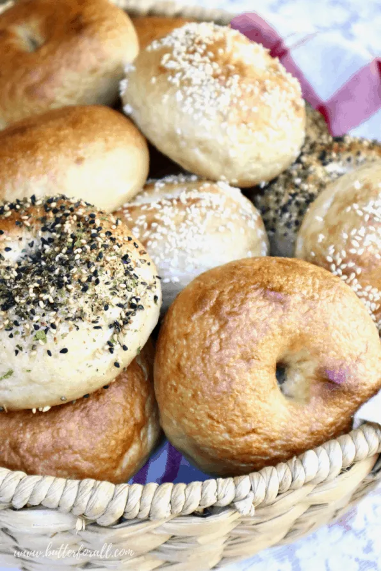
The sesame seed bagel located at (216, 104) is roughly 9.5cm across.
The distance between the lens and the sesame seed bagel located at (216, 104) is 40.9cm.
